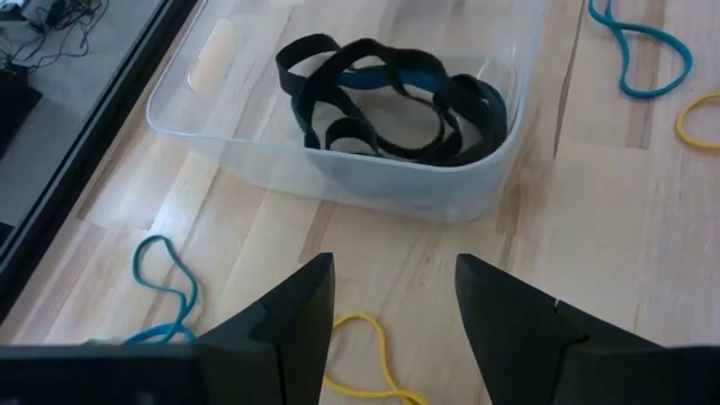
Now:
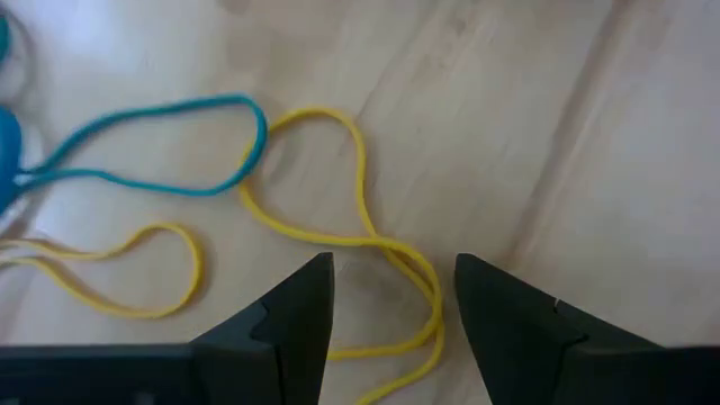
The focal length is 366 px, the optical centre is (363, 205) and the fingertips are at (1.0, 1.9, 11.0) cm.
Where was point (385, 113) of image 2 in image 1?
[393, 313]
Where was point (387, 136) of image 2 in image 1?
[396, 326]
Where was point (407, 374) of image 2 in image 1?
out of view
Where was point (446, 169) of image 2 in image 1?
[432, 342]
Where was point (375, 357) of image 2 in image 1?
out of view
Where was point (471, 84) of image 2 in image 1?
[438, 291]
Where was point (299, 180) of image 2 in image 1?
[349, 357]
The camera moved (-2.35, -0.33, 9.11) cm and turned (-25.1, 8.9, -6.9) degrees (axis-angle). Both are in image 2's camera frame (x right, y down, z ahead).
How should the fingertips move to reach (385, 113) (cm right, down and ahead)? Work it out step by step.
In image 1: (393, 313)
Lens distortion: small
With the camera's turn undone = (393, 313) rotated by (25.1, -8.9, 6.9) degrees = (332, 149)
Shift in x = 332 − 385 = -53 px
Pixels from centre = 332 − 363 = -31 px
Depth = (focal length × move right − pixels from centre × move ahead) ÷ shift = (366 × (-2.35) − (-31) × 9.11) ÷ (-53) = (-860.1 − (-282.41)) ÷ (-53) = -577.69 ÷ (-53) = 10.9 cm
Right of the camera = (x − centre x) × depth ÷ focal length = (385 − 363) × 10.9 ÷ 366 = 0.7 cm
Down from the camera = (y − centre y) × depth ÷ focal length = (113 − 205) × 10.9 ÷ 366 = -2.7 cm
Offset = (right, down, depth) − fingertips = (0.7, -2.7, 10.9) − (1.0, 1.9, 11.0) = (-0.3, -4.6, -0.1) cm
Would closing now pinch that exact spot? no
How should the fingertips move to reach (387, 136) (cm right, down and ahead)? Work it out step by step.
In image 1: (396, 326)
Lens distortion: small
With the camera's turn undone = (396, 326) rotated by (25.1, -8.9, 6.9) degrees = (333, 161)
Shift in x = 333 − 387 = -54 px
Pixels from centre = 333 − 363 = -30 px
Depth = (focal length × move right − pixels from centre × move ahead) ÷ shift = (366 × (-2.35) − (-30) × 9.11) ÷ (-54) = (-860.1 − (-273.3)) ÷ (-54) = -586.8 ÷ (-54) = 10.9 cm
Right of the camera = (x − centre x) × depth ÷ focal length = (387 − 363) × 10.9 ÷ 366 = 0.7 cm
Down from the camera = (y − centre y) × depth ÷ focal length = (136 − 205) × 10.9 ÷ 366 = -2.1 cm
Offset = (right, down, depth) − fingertips = (0.7, -2.1, 10.9) − (1.0, 1.9, 11.0) = (-0.3, -4.0, -0.1) cm
Would closing now pinch that exact spot? no
